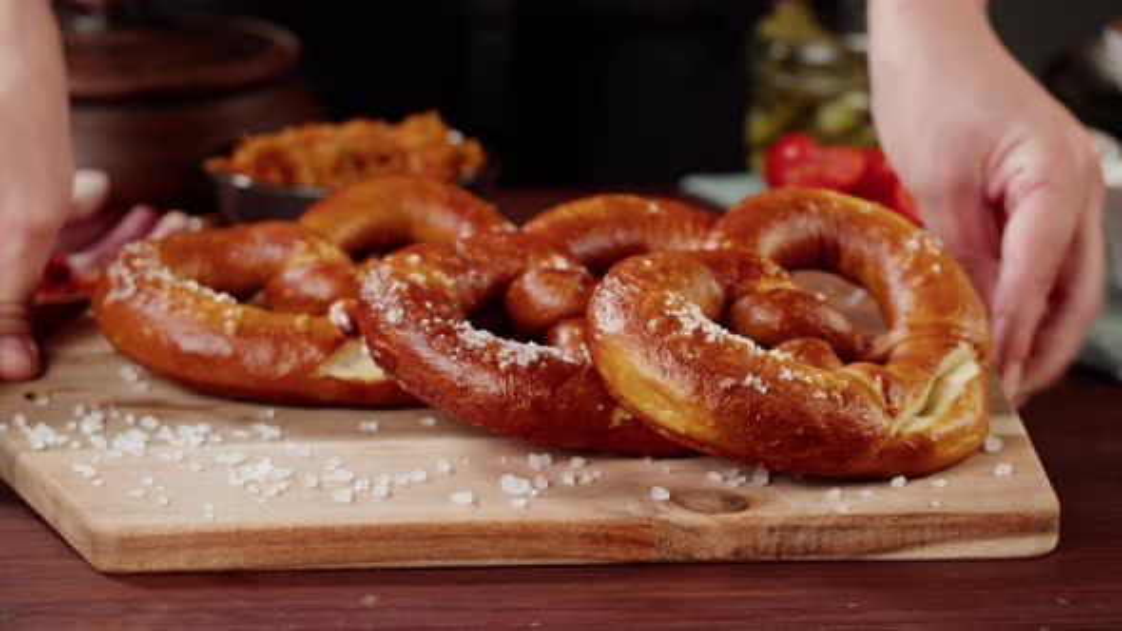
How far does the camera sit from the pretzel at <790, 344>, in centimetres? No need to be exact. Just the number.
74

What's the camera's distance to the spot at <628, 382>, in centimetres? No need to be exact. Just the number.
71

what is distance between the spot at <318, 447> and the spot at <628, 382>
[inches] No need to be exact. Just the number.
4

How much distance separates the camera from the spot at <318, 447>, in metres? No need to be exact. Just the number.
0.75

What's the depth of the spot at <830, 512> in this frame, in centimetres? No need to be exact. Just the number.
71

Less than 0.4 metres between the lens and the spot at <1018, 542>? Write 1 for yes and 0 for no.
0

